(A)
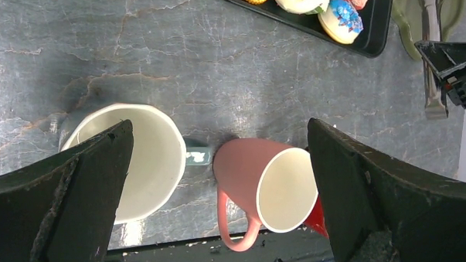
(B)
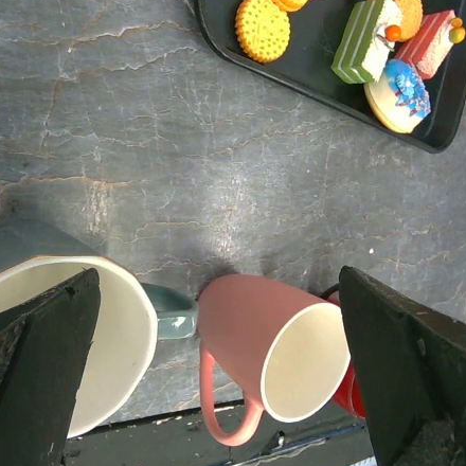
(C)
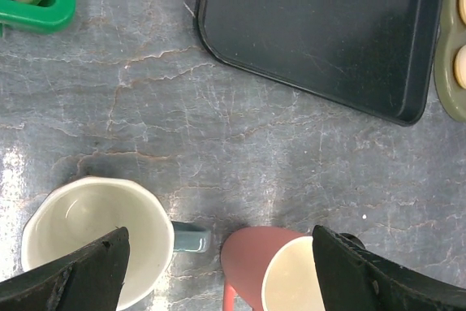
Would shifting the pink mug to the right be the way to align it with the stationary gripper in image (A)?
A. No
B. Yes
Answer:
A
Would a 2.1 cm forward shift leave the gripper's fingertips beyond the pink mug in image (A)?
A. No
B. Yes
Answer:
A
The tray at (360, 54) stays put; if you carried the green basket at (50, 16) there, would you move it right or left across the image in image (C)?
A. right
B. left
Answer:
A
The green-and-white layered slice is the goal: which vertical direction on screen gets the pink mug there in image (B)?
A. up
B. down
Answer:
A
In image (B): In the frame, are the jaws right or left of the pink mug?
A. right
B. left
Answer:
B
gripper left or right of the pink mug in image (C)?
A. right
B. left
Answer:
B
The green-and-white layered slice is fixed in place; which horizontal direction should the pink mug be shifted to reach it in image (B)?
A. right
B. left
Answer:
A
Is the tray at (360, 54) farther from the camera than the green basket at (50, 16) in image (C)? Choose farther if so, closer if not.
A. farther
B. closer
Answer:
A
